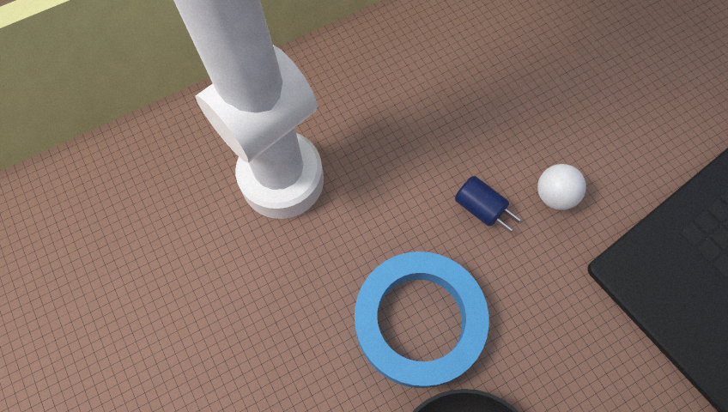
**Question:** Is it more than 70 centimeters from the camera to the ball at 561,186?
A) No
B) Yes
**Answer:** A)

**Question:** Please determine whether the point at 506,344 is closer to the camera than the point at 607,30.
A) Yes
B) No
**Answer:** A)

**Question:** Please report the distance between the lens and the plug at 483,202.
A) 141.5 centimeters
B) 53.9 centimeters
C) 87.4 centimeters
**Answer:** B)

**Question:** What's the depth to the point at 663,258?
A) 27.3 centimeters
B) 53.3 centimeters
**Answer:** B)

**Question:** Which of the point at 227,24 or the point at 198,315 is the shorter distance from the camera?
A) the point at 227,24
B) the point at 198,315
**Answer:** A)

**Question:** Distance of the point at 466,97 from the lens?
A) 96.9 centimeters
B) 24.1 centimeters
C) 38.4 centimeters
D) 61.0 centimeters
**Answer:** D)

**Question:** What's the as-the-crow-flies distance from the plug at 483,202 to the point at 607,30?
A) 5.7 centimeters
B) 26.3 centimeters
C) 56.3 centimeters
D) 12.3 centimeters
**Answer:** B)

